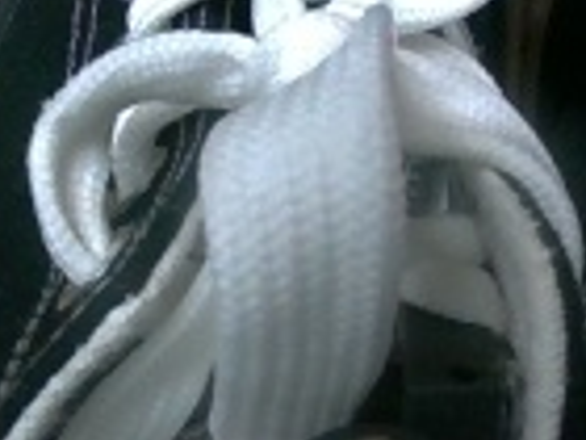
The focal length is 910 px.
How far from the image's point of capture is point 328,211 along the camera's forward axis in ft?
0.262

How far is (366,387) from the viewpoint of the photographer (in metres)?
0.084

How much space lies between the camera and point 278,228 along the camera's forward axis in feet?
0.264

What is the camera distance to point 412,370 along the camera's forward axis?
8.2 cm

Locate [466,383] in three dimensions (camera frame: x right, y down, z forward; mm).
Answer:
(16, 15, 81)

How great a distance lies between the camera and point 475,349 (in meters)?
0.084

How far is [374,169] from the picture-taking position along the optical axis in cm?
8.0

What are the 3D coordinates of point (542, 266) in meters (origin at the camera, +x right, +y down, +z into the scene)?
(0.024, 0.004, 0.085)

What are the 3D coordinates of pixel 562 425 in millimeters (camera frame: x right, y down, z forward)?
(24, 18, 78)

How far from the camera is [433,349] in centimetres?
8.4

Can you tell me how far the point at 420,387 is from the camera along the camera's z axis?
79 millimetres

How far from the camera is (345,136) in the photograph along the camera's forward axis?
81mm
